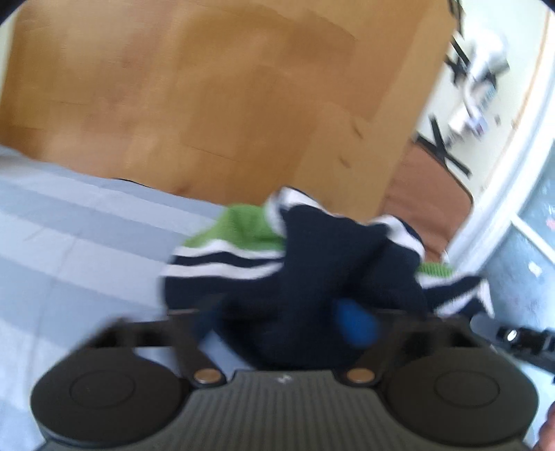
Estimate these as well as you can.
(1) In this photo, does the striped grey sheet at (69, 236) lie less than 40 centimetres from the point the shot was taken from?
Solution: Yes.
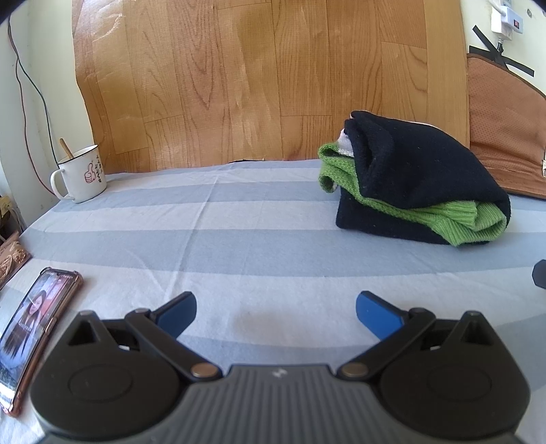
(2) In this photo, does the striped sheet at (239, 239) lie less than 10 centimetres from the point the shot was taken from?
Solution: No.
